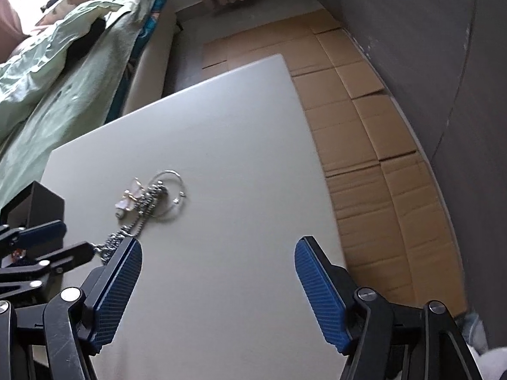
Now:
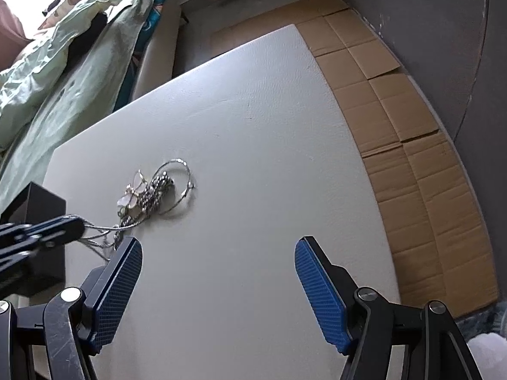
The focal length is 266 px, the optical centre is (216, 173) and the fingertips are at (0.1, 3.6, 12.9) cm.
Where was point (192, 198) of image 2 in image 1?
[183, 205]
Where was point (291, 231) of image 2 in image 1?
[277, 239]
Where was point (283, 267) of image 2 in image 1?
[270, 270]
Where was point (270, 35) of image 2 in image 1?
[258, 64]
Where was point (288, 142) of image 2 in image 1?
[268, 163]
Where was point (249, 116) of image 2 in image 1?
[238, 136]
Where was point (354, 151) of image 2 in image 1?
[320, 173]
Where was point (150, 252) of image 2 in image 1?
[147, 253]
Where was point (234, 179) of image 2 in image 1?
[221, 191]
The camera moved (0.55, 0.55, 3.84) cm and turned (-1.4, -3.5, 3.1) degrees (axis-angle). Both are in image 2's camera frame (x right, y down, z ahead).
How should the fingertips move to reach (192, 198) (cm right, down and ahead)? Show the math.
Same point in image 1: (183, 205)
Lens distortion: small
With the camera's turn undone = (183, 205) rotated by (1.4, 3.5, -3.1) degrees = (201, 200)
Parallax in x = 201 - 192 = 9 px, too small to triangulate
Depth ≈ 20.9 cm
Right of the camera = (x - centre x) * depth / focal length = (192 - 216) * 20.9 / 266 = -1.9 cm
Down from the camera = (y - centre y) * depth / focal length = (198 - 173) * 20.9 / 266 = 2.0 cm
From the fingertips = (right, down, depth) - fingertips = (-1.9, 2.0, 20.9) - (0.1, 3.6, 12.9) = (-2.0, -1.6, 8.0) cm
Between the fingers? no
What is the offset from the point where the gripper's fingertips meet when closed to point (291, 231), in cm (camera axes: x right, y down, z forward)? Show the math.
Same point in image 1: (277, 239)
Lens distortion: small
With the camera's turn undone = (277, 239) rotated by (1.4, 3.5, -3.1) degrees = (297, 229)
Parallax in x = 297 - 291 = 6 px, too small to triangulate
Depth ≈ 15.5 cm
Right of the camera ≈ 4.6 cm
Down from the camera ≈ 3.6 cm
From the fingertips = (right, down, depth) - fingertips = (4.6, 3.6, 15.5) - (0.1, 3.6, 12.9) = (4.5, 0.0, 2.6) cm
Between the fingers? no
